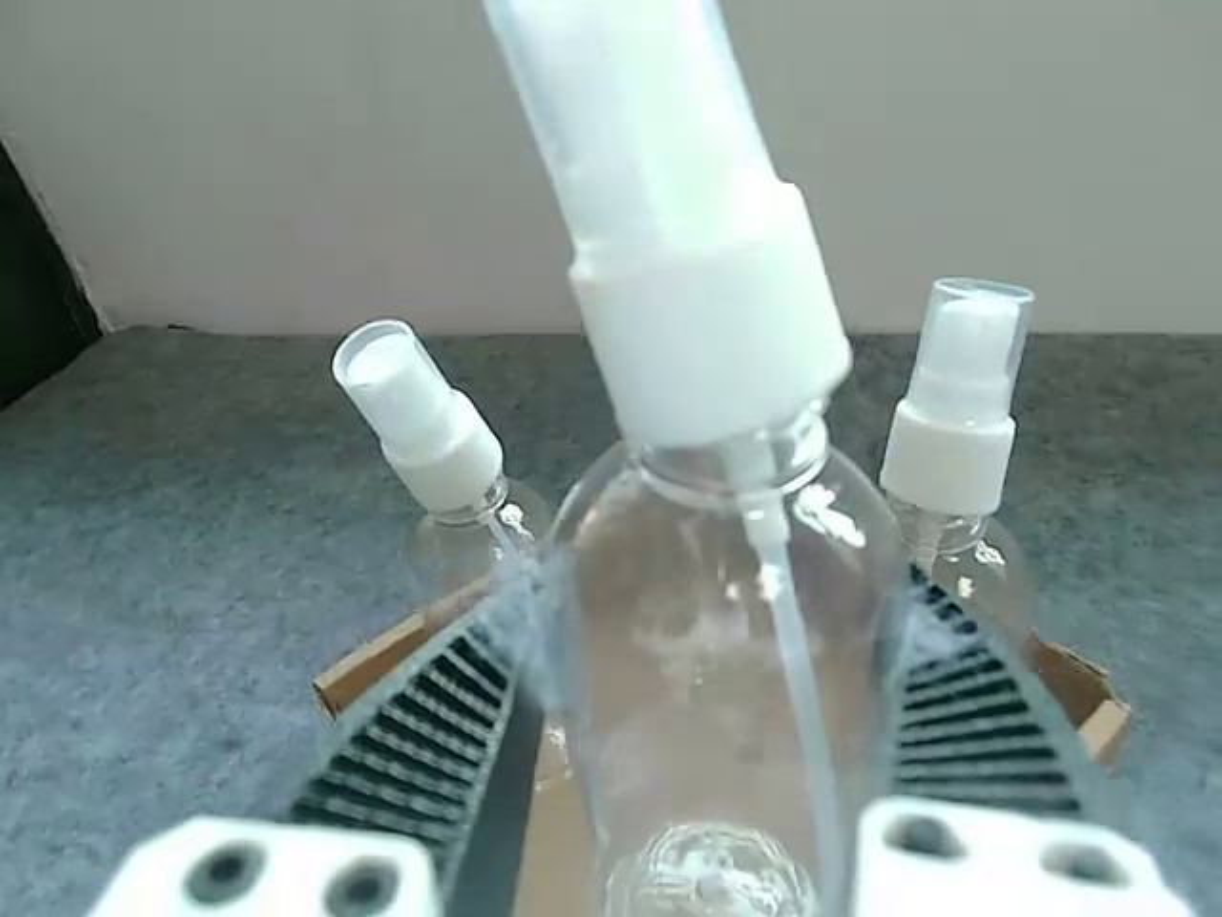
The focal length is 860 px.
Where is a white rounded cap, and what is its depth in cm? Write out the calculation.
Position in the image: (440, 444)
Edge pixels: (383, 442), (454, 389)
Span in pixels = sqrt((454 - 383)**2 + (442 - 389)**2) = 89 px
True span ~ 1.9 cm
Depth = focal length * true span / span in pixels = 860 * 1.9 / 89 = 18.4 cm
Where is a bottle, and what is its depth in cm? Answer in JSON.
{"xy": [951, 428], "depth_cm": 16.6}
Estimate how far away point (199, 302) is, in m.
0.502
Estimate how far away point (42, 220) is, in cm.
48.8
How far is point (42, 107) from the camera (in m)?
0.443
